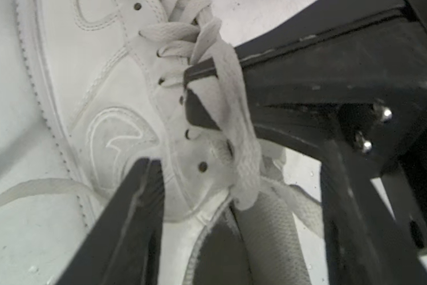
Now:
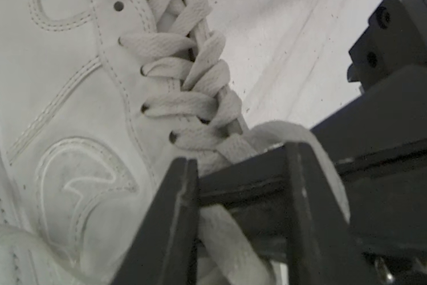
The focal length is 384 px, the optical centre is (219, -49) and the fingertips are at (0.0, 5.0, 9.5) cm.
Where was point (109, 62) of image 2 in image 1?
[133, 49]
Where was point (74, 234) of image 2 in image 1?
[116, 179]
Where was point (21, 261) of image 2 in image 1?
[85, 209]
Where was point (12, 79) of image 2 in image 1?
[65, 70]
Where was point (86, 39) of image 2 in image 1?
[115, 34]
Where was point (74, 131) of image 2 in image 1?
[111, 103]
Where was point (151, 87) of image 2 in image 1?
[165, 65]
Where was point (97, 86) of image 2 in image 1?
[126, 68]
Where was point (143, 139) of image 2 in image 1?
[160, 104]
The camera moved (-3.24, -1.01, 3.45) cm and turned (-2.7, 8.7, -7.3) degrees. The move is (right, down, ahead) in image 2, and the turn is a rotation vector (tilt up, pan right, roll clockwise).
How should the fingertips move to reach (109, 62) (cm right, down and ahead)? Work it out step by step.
Match in image 1: (133, 49)
Lens distortion: small
With the camera's turn undone = (133, 49) rotated by (2.7, -8.7, 7.3) degrees = (59, 18)
Disparity in x = 59 − 109 = -50 px
Pixels from centre = 59 − 219 = -160 px
Depth = (focal length × move right − pixels from centre × move ahead) ÷ disparity = (384 × (-3.24) − (-160) × 3.45) ÷ (-50) = (-1244.16 − (-552)) ÷ (-50) = -692.16 ÷ (-50) = 13.8 cm
Right of the camera ≈ -4.0 cm
Down from the camera ≈ 3.7 cm
Offset = (right, down, depth) − fingertips = (-4.0, 3.7, 13.8) − (0.0, 5.0, 9.5) = (-4.0, -1.3, 4.3) cm
If I closed now, would that point be between the fingertips? no
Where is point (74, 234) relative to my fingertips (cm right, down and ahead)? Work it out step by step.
Match in image 1: (116, 179)
Lens distortion: small
With the camera's turn undone = (116, 179) rotated by (2.7, -8.7, 7.3) degrees = (25, 149)
Disparity in y = 149 − 234 = -85 px
Pixels from centre = 149 − (-49) = 198 px
Depth = (focal length × move down − pixels from centre × move ahead) ÷ disparity = (384 × (-1.01) − 198 × 3.45) ÷ (-85) = (-387.84 − 683.1) ÷ (-85) = -1070.94 ÷ (-85) = 12.6 cm
Right of the camera ≈ -4.8 cm
Down from the camera ≈ 8.7 cm
Offset = (right, down, depth) − fingertips = (-4.8, 8.7, 12.6) − (0.0, 5.0, 9.5) = (-4.8, 3.7, 3.1) cm
If I closed now, would that point be between the fingertips? no
